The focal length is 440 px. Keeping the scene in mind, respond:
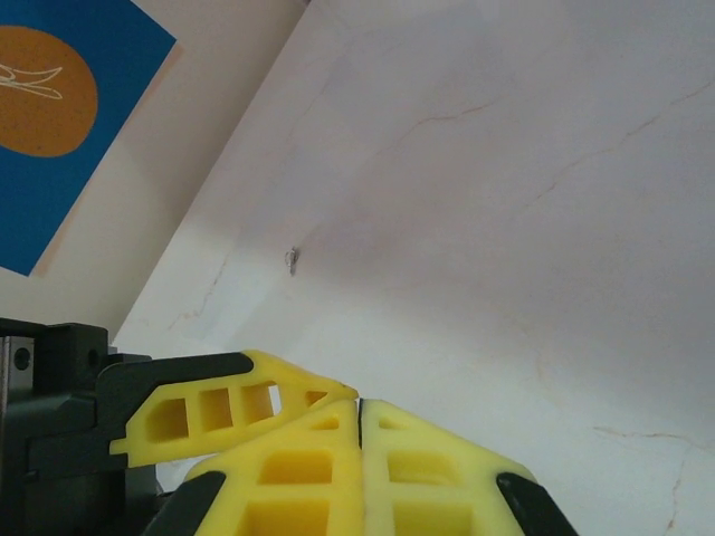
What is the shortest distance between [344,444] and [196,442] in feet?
0.201

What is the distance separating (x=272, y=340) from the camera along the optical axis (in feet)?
1.318

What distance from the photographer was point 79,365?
134 mm

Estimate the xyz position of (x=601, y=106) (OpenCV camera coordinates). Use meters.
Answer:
(0.161, -0.106, 0.285)

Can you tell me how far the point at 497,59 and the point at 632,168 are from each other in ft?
0.567

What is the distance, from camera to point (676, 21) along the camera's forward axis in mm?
277

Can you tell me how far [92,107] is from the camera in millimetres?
615

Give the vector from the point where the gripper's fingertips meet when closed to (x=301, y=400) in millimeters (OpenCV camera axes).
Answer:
(-17, 4, 32)

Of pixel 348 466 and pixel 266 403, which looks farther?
pixel 266 403

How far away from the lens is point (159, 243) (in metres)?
0.706

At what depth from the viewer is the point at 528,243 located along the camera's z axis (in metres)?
0.276

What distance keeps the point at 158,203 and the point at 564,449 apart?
2.177 feet

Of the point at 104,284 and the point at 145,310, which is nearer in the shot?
the point at 145,310

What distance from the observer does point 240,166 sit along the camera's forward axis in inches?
24.48

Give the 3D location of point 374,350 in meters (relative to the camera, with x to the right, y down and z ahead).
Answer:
(0.014, 0.059, 0.318)

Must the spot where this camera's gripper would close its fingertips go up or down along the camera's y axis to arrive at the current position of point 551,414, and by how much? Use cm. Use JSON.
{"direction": "down", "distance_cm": 4.2}

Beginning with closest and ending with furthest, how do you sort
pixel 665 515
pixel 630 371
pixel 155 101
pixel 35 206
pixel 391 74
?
pixel 665 515 < pixel 630 371 < pixel 391 74 < pixel 35 206 < pixel 155 101

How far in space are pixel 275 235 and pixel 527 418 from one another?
32.6 cm

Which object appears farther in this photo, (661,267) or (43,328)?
(661,267)

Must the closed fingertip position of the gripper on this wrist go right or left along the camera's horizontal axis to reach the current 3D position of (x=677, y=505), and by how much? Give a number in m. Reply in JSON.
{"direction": "right", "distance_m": 0.131}

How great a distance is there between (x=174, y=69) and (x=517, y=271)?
24.85 inches

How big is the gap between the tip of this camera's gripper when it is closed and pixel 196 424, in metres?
0.049

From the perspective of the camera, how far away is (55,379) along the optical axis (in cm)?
13.1

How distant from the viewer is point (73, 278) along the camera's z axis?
642 millimetres

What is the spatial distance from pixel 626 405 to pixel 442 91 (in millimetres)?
304

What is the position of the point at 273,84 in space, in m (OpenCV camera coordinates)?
(-0.128, -0.288, 0.684)

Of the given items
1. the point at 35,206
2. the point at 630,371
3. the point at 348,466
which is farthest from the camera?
the point at 35,206
